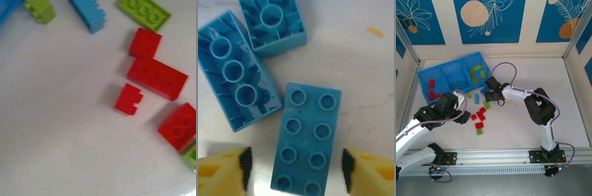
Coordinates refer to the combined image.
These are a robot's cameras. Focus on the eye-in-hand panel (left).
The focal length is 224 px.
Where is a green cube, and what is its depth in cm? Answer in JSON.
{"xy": [40, 6], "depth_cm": 27.8}
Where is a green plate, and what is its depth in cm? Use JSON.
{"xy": [144, 9], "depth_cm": 28.9}
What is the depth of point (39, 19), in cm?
29.4
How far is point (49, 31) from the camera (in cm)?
30.4
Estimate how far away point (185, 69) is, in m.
0.279
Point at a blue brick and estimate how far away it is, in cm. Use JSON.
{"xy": [85, 6], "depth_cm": 27.2}
